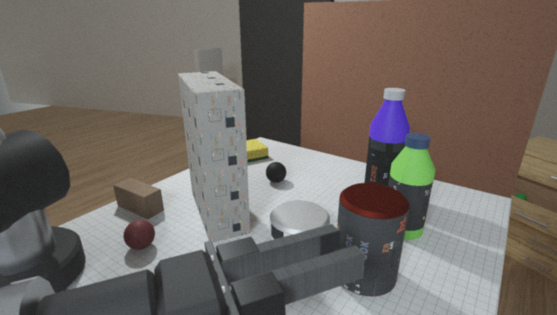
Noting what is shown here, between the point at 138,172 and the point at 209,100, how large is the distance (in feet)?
7.45

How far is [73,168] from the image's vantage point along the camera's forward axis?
251.1cm

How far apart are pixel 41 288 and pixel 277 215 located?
300 millimetres

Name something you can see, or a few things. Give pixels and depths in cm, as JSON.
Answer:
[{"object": "box", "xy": [138, 197], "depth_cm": 50.9}, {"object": "bottle", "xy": [414, 180], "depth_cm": 43.4}, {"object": "ball", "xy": [276, 172], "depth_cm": 60.8}]

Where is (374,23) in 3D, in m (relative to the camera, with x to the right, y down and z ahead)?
(0.239, -0.333, 0.826)

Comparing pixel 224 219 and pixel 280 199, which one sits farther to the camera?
pixel 280 199

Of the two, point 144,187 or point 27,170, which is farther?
point 144,187

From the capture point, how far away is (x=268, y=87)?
1.95 metres

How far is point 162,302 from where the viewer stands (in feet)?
0.63

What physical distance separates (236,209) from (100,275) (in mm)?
183

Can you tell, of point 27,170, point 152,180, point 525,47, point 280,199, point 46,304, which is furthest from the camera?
point 152,180

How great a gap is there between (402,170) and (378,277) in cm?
14.9

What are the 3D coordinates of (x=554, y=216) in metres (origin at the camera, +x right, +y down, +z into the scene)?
(0.987, 0.210, 1.188)

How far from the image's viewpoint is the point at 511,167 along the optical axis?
0.75 m

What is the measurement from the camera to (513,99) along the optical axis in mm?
711

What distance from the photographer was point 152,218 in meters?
0.52

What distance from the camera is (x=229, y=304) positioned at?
20.2 cm

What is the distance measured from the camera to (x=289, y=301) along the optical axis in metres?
0.22
